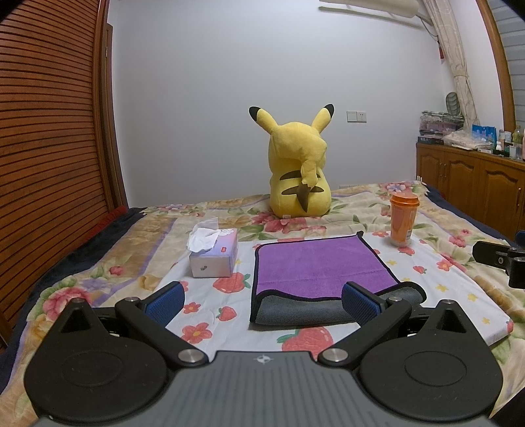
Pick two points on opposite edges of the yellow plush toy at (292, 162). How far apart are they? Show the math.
Physical span ≈ 36.1 cm
Edge pixels: (291, 121), (295, 217)
Span in pixels = sqrt((295 - 291)^2 + (217 - 121)^2) = 96 px
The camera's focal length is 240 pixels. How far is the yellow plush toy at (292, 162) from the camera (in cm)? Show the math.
Depth = focal length * physical span / span in pixels = 240 * 36.1 / 96 = 90.2 cm
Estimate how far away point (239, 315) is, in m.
0.405
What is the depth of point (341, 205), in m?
1.022
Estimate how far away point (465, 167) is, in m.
1.216
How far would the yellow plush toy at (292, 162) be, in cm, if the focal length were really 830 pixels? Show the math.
Depth = focal length * physical span / span in pixels = 830 * 36.1 / 96 = 312.1 cm
